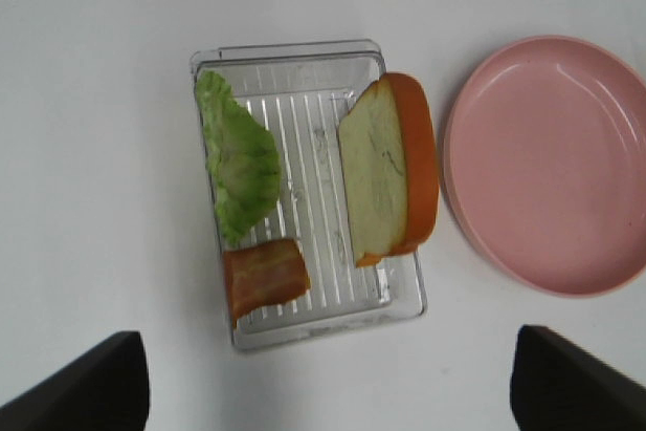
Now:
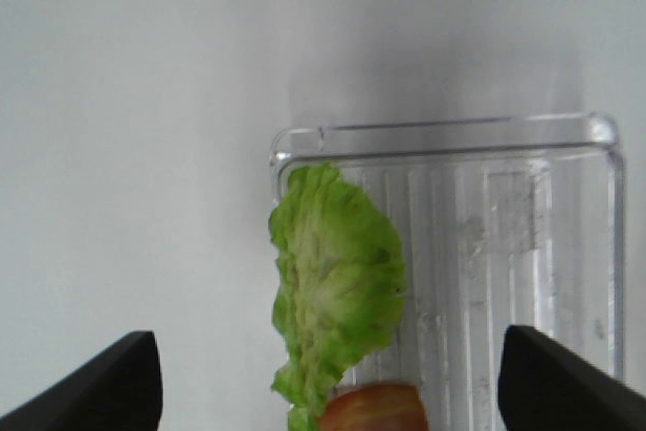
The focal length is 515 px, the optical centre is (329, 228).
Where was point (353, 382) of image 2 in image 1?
[251, 241]
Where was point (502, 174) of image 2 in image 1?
[329, 99]
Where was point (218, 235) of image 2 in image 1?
[146, 143]
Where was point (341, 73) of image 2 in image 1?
[225, 40]
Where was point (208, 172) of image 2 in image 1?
[138, 101]
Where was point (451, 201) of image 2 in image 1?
[303, 118]
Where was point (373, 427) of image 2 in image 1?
[268, 270]
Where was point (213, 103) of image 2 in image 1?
[139, 56]
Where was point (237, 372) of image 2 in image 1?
[165, 242]
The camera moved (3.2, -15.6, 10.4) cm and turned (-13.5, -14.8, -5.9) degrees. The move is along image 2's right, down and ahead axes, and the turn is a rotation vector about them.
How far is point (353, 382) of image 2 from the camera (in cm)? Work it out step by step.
In image 1: (251, 241)
Lens distortion: small
Without the rotation = (251, 241) rotated by (13.5, 14.8, 5.9) degrees = (390, 116)
Disparity in y = 116 − 382 = -266 px
Pixels from centre = 116 − 228 = -112 px
Depth = (focal length × move down − pixels from centre × move ahead) / disparity = (515 × (-15.6) − (-112) × 10.4) / (-266) = (-8034 − (-1164.8)) / (-266) = -6869.2 / (-266) = 25.8 cm
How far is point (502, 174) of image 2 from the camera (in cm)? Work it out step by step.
In image 1: (329, 99)
Lens distortion: small
Without the rotation = (329, 99) rotated by (13.5, 14.8, 5.9) degrees = (494, -41)
Disparity in y = -41 − 174 = -215 px
Pixels from centre = -41 − 228 = -269 px
Depth = (focal length × move down − pixels from centre × move ahead) / disparity = (515 × (-15.6) − (-269) × 10.4) / (-215) = (-8034 − (-2797.6)) / (-215) = -5236.4 / (-215) = 24.4 cm
